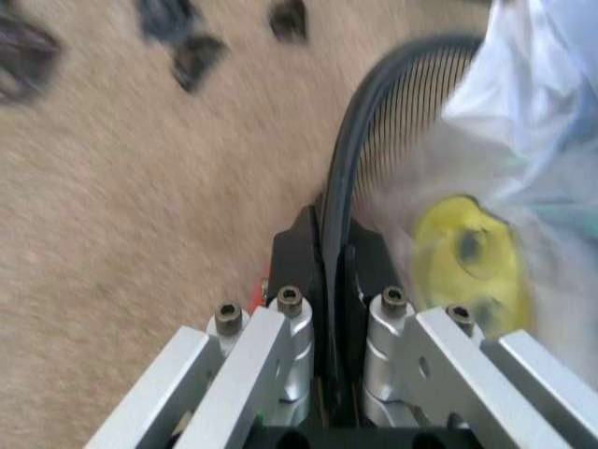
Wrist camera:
Depth estimate for the point at 150,162, please.
Answer: About 336mm from the camera.
the camera and the point at 326,57 less than 300mm apart? Write 1 for yes and 0 for no.
Answer: 0
Need the closer of the point at 154,48 and the point at 24,240 to the camera.
Answer: The point at 24,240 is nearer the lens.
How far does the camera sit from the point at 175,184?
Answer: Close to 345mm.
How far away does the point at 125,170 sit from the point where this was shot?
Answer: I'd estimate 324mm.
Tell me how far into the scene the point at 20,292 sits, measured from the camera.
Answer: That's 275mm.
Can you estimate how far the point at 150,162 is from the point at 125,170?
Answer: roughly 26mm
